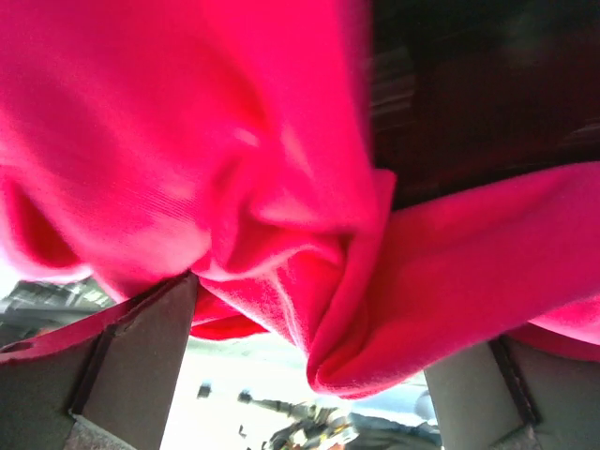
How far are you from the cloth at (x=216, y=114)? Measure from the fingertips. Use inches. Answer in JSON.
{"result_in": 3.2}
